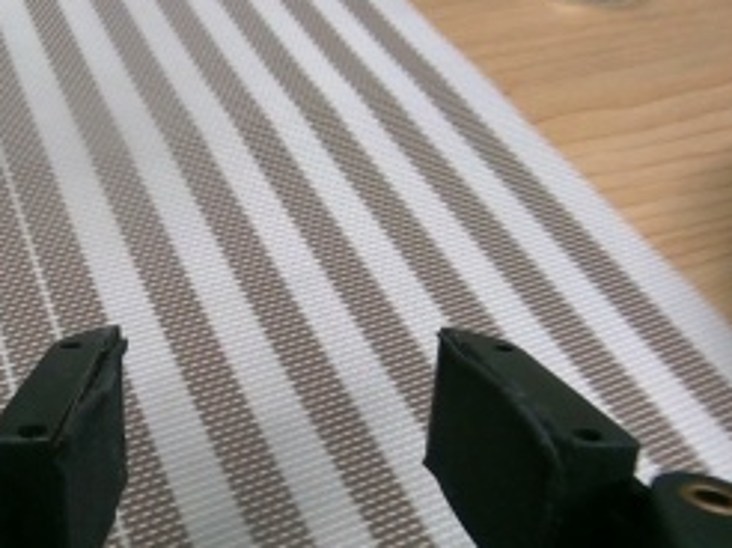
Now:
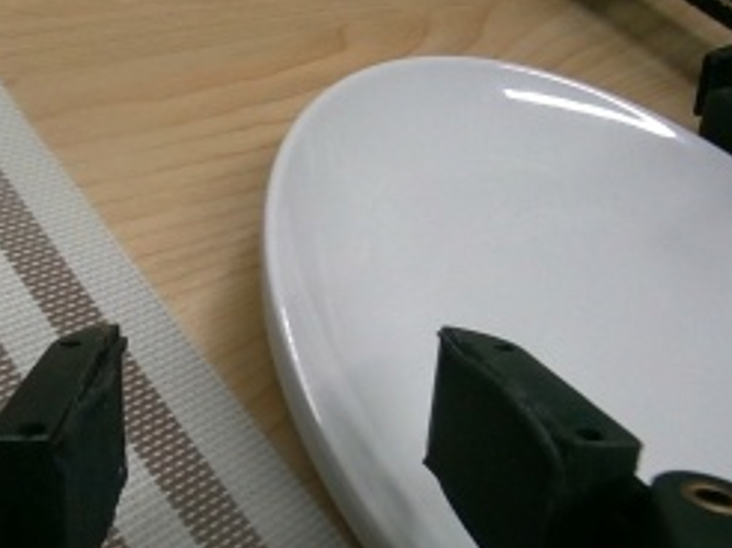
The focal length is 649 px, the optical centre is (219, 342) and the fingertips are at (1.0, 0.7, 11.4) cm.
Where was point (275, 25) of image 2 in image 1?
[717, 38]
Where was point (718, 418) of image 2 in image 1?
out of view
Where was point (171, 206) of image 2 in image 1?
[663, 196]
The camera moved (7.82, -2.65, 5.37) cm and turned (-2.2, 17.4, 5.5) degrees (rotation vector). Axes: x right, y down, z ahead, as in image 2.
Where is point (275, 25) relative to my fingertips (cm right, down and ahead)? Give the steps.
In image 1: (717, 38)
Lens distortion: small
Without the rotation = (717, 38) rotated by (2.2, -17.4, -5.5) degrees = (436, 24)
Shift in x = 436 - 275 = 161 px
Pixels from centre = 436 - 219 = 217 px
Depth = (focal length × move right - pixels from centre × move ahead) / shift = (649 × 7.82 - 217 × 5.37) / 161 = (5075.18 - 1165.29) / 161 = 3909.89 / 161 = 24.3 cm
Right of the camera = (x - centre x) × depth / focal length = (275 - 219) × 24.3 / 649 = 2.1 cm
Down from the camera = (y - centre y) × depth / focal length = (25 - 342) × 24.3 / 649 = -11.9 cm
Offset = (right, down, depth) - fingertips = (2.1, -11.9, 24.3) - (1.0, 0.7, 11.4) = (1.1, -12.6, 12.9) cm
Is that point where the fingertips would close? no
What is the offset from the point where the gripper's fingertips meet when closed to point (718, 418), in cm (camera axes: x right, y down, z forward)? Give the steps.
In image 1: out of view, so can't triangulate
Depth ≈ 17.3 cm
Right of the camera ≈ 13.5 cm
Down from the camera ≈ 2.1 cm
Offset = (right, down, depth) - fingertips = (13.5, 2.1, 17.3) - (1.0, 0.7, 11.4) = (12.5, 1.4, 5.9) cm
Is that point where the fingertips would close? no
